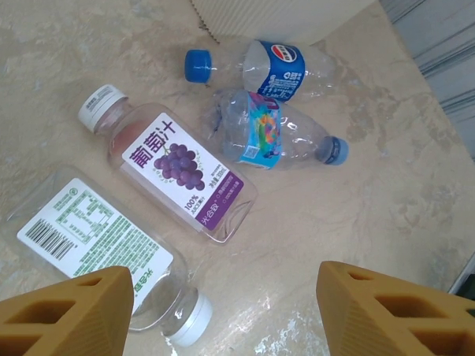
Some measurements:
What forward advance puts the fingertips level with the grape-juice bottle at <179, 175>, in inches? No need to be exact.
6

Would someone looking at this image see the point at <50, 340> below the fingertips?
Yes.

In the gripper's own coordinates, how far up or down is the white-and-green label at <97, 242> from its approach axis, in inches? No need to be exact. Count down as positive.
3

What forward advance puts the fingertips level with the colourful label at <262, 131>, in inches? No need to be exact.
7

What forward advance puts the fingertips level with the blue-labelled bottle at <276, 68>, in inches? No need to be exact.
9

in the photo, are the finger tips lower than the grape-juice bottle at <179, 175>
Yes.

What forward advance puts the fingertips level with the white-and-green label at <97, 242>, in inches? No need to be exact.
4

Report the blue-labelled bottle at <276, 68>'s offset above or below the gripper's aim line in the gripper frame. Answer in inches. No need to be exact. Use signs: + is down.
-1

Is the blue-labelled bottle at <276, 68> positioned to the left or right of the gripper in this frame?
right

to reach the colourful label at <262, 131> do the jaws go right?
Yes.

